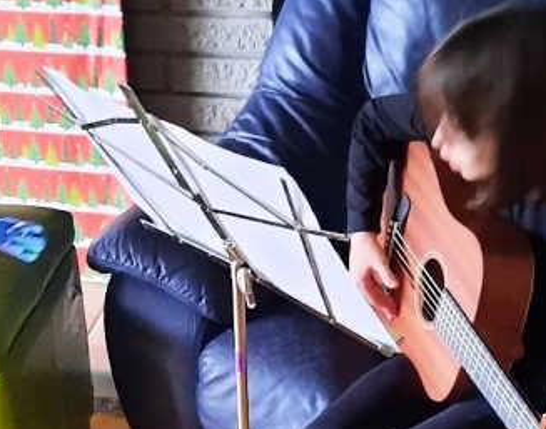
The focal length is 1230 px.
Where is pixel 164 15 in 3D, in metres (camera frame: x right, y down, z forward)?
(-0.19, -0.36, 2.22)

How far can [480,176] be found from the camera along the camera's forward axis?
4.49 feet

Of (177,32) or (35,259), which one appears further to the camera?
(177,32)

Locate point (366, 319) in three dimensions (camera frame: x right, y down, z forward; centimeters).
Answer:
(11, 12, 141)

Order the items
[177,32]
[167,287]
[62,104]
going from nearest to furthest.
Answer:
1. [62,104]
2. [167,287]
3. [177,32]

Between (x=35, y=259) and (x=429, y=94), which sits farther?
(x=35, y=259)

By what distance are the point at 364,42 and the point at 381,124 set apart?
375mm

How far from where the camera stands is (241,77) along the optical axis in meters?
2.24

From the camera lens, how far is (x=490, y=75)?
1.32 meters

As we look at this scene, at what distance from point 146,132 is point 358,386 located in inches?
22.0

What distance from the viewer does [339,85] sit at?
200 centimetres

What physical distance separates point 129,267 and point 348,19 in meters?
0.56

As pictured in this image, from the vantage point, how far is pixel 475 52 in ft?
4.38

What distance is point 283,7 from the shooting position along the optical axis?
6.88 ft

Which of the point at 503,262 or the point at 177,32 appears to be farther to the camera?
the point at 177,32

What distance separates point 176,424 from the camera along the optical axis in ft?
5.87

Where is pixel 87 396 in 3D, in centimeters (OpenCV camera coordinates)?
(-31, 31, 206)

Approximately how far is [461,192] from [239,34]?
82 centimetres

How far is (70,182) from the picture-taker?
236 cm

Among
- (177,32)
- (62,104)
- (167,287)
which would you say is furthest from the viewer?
(177,32)

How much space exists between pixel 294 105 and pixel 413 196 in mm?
441

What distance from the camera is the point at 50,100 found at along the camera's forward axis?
2275 mm

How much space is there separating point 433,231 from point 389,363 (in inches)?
9.0
